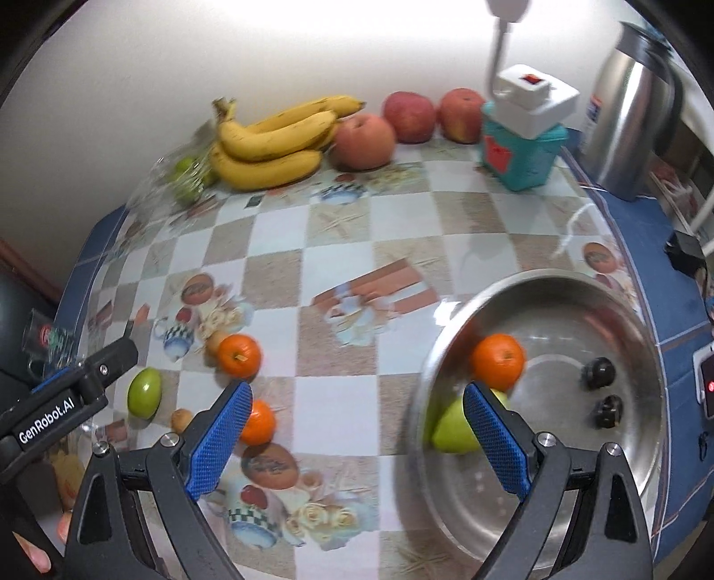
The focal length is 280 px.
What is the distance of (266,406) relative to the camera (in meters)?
0.19

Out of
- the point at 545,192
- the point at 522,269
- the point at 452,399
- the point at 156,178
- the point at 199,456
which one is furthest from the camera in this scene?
the point at 156,178

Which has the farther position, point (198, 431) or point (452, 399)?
point (452, 399)

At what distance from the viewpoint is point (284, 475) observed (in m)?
0.18

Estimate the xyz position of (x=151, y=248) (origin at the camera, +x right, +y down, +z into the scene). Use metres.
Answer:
(-0.312, -0.090, 0.328)

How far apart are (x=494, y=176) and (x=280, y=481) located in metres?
0.38

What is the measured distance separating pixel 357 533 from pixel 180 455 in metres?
0.16

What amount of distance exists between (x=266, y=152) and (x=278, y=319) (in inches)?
8.22

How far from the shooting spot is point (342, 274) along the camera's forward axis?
244 mm

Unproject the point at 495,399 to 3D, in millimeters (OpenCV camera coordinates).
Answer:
(53, 35, 90)

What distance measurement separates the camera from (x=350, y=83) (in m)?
0.31

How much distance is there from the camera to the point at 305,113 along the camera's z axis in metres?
0.29

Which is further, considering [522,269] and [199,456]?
[522,269]

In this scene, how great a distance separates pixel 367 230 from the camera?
10.24 inches

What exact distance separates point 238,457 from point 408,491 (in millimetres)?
141

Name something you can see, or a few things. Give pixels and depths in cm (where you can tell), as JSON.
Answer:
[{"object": "green fruit", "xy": [453, 428], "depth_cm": 15.0}, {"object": "plug", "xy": [685, 254]}, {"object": "steel bowl", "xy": [428, 371], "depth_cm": 16.6}, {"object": "steel flask", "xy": [634, 103]}]

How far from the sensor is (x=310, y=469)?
18.0 centimetres

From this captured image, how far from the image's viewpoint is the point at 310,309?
0.773ft
